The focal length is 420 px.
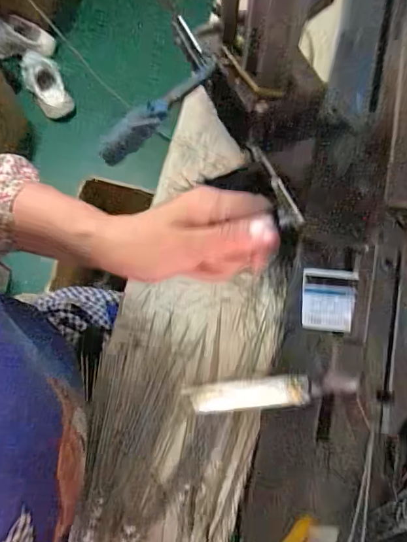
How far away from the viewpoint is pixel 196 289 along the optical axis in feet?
1.42

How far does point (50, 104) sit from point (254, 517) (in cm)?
129.3

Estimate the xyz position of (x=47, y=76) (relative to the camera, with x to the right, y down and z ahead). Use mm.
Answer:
(-477, -594, 1311)

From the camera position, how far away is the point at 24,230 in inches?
12.45

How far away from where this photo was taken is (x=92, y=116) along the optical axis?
137.2cm

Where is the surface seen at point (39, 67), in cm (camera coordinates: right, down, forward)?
(-50.0, -62.3, 130.9)

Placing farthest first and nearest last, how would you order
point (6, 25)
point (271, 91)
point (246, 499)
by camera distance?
1. point (6, 25)
2. point (246, 499)
3. point (271, 91)

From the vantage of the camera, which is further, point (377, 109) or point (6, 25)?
point (6, 25)

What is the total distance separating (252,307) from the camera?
1.390 ft

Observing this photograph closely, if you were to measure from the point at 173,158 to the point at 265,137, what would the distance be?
0.488 ft

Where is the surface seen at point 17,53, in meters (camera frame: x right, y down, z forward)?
(-0.574, -0.672, 1.326)

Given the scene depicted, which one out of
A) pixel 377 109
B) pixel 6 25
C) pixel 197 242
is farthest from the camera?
pixel 6 25

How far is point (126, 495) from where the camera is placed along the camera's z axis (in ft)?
1.24

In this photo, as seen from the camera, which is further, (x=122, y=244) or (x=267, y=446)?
(x=267, y=446)

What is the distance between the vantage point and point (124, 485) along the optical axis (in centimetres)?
38.2

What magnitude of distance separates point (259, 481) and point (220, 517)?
0.05m

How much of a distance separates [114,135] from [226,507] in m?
0.35

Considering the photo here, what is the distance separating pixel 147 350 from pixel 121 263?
0.480 feet

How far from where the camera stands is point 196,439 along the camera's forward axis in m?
0.40

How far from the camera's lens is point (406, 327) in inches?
15.17

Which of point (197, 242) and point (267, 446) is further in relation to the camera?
point (267, 446)

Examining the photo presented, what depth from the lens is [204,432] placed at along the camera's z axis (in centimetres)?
39.6

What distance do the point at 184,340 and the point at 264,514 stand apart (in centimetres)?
17.0
